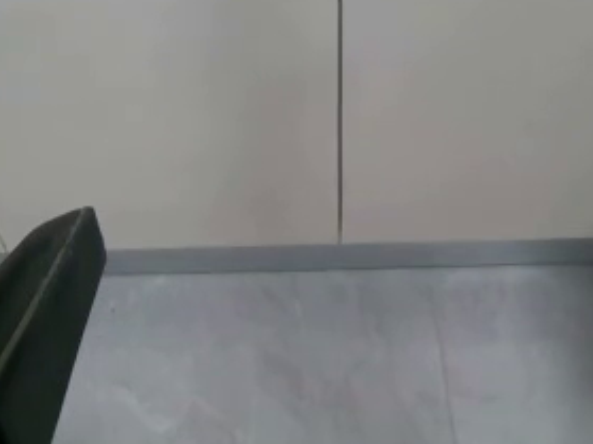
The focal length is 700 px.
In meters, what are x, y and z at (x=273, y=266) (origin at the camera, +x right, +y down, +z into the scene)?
(-0.033, 0.067, 1.032)

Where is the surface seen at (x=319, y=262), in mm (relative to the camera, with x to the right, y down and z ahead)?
(36, 61, 1030)

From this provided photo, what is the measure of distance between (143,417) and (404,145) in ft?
1.548

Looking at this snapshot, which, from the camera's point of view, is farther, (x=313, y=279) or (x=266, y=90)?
(x=313, y=279)

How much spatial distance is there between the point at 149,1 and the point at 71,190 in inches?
10.83

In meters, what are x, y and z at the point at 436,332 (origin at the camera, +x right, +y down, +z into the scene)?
(0.194, 0.153, 0.946)

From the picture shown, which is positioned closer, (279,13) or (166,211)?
(279,13)

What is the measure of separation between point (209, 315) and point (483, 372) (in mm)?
387

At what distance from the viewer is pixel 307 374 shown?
0.916m

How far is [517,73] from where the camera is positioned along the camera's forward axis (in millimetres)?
701

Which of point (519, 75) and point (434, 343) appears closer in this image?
point (519, 75)

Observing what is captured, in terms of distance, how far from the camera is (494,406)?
0.862 m

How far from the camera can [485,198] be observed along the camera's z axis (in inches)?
32.89

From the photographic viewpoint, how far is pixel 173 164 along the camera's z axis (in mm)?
794

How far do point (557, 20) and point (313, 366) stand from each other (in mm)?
518

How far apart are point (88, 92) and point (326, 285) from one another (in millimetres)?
454

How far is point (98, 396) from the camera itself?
90.5cm

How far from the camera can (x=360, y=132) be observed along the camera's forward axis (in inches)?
29.91

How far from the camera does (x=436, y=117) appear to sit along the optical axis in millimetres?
744

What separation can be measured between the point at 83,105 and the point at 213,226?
0.222 m

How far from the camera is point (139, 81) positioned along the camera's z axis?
2.330 feet
